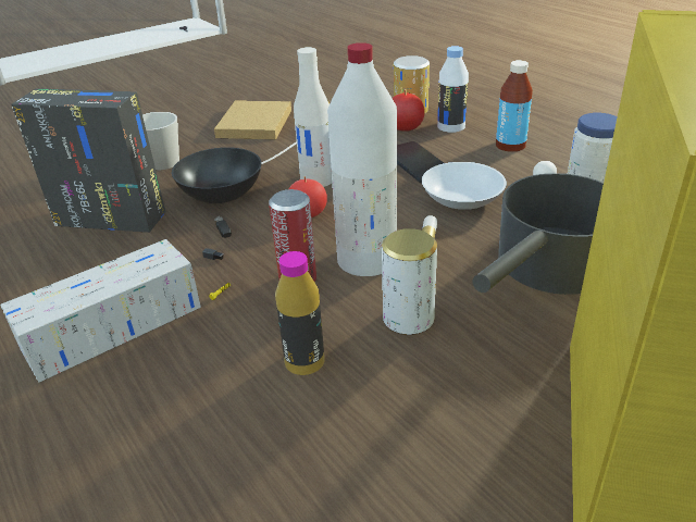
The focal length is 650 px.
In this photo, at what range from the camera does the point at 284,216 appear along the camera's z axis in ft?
2.74

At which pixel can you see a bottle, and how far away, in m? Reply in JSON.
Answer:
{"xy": [312, 122], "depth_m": 1.073}

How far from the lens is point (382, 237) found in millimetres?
894

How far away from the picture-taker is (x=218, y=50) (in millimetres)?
1804

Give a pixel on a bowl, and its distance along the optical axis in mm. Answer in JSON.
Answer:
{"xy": [463, 184], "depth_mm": 1118}

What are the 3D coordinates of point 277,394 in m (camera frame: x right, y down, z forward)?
(-0.080, 0.153, 0.750)

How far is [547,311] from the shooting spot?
33.28 inches

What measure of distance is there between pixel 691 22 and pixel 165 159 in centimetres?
92.1

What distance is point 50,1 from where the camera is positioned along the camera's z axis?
234.0 centimetres

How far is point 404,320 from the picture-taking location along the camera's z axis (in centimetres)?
80.3

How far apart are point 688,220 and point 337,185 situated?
1.807ft

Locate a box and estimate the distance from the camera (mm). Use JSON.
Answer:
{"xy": [91, 158], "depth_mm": 984}

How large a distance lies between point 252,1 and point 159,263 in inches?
64.97

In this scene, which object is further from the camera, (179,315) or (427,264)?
(179,315)

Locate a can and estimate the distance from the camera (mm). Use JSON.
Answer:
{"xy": [409, 281], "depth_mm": 766}

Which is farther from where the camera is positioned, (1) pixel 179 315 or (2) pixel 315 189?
(2) pixel 315 189

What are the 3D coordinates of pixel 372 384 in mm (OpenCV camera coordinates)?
(28, 143, 755)

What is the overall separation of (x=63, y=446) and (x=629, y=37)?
5.589 ft

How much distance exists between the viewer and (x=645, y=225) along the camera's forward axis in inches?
17.05

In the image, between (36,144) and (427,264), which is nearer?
(427,264)

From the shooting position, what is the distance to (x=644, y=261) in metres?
0.42
